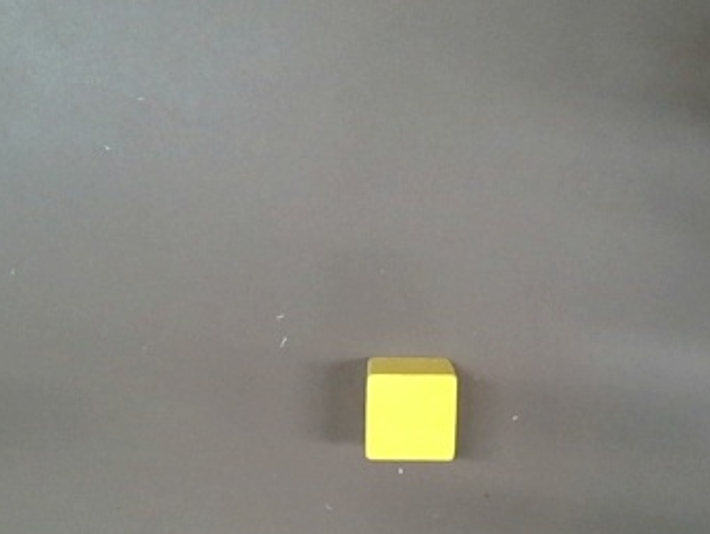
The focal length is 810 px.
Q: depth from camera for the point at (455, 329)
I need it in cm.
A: 48.4
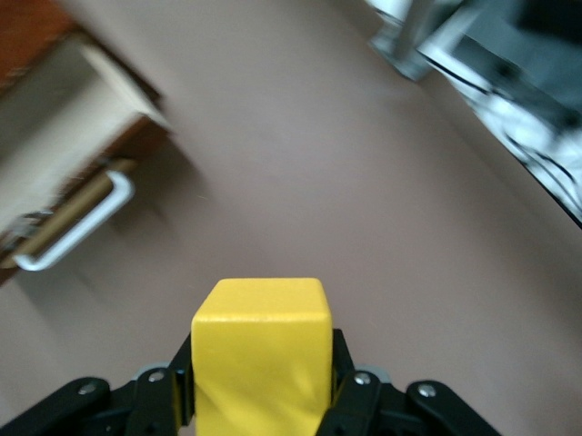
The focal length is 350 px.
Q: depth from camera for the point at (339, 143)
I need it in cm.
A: 59.2
